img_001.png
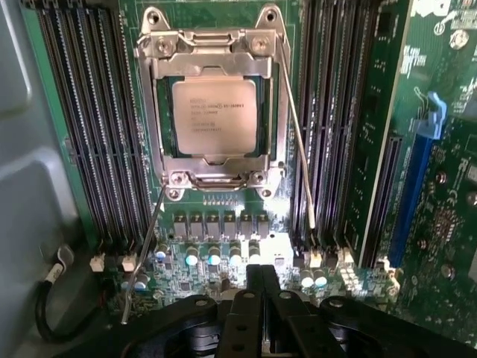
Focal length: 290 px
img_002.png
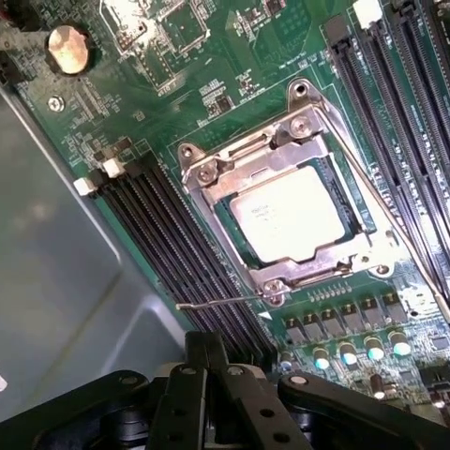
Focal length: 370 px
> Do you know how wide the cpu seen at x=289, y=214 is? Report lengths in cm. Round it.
About 4 centimetres.
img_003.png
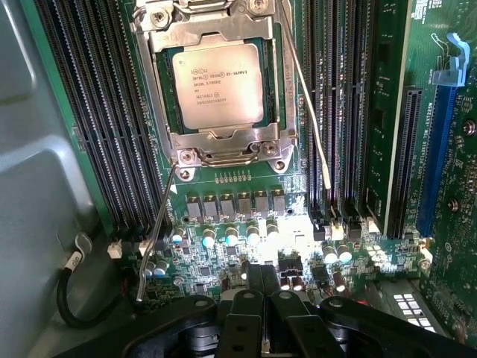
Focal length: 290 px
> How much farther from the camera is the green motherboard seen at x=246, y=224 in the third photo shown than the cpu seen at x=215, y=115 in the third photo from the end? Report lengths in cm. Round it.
4 centimetres.
